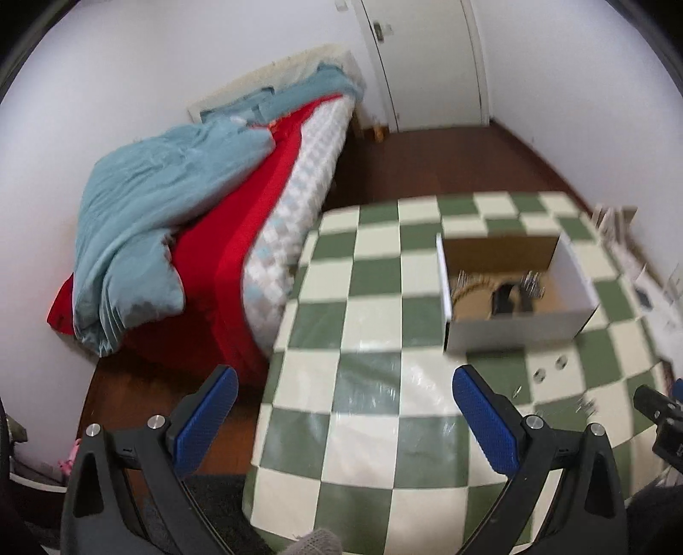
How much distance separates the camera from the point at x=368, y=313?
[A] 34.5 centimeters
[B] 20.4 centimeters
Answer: A
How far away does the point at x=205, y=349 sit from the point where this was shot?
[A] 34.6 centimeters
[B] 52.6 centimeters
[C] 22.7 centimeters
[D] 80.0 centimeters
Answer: B
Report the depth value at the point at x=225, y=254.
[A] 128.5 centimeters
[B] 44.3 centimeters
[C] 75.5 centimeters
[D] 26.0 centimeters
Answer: B
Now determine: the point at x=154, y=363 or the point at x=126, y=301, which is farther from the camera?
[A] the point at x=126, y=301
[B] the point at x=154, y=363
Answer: B
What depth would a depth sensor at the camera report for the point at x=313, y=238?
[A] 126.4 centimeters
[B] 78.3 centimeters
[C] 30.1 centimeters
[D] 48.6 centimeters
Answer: D
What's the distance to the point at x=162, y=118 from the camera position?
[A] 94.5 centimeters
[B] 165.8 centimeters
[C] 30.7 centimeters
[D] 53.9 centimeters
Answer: B
